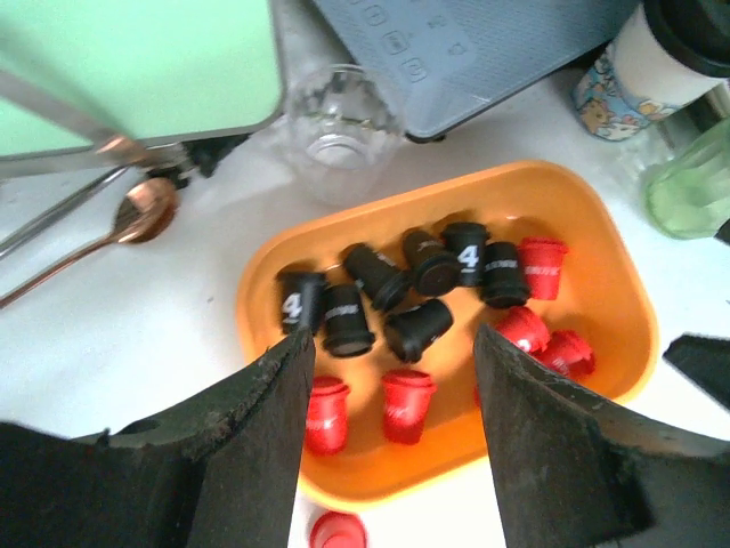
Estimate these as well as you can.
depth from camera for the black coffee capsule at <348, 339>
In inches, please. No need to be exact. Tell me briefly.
From the lens, the black coffee capsule at <348, 339> is about 11 inches away.

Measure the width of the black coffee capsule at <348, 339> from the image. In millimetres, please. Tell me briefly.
The estimated width of the black coffee capsule at <348, 339> is 27 millimetres.

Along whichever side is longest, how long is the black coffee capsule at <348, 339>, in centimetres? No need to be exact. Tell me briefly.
Physically, the black coffee capsule at <348, 339> is about 5 centimetres in length.

